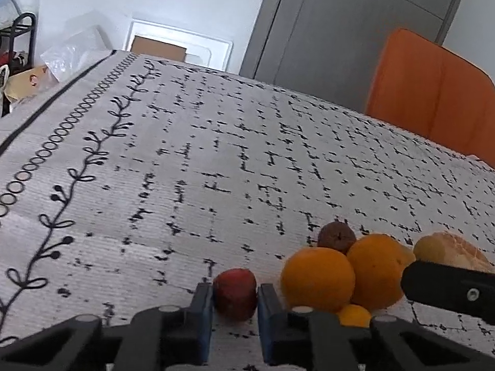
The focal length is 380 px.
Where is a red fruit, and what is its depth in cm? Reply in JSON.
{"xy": [236, 286], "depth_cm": 14.2}
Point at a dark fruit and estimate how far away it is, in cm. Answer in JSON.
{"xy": [336, 236], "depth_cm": 22.8}
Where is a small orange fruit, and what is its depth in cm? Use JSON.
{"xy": [318, 277], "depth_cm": 17.8}
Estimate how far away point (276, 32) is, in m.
1.56
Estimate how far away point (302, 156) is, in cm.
34.1
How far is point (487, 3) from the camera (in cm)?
123.6
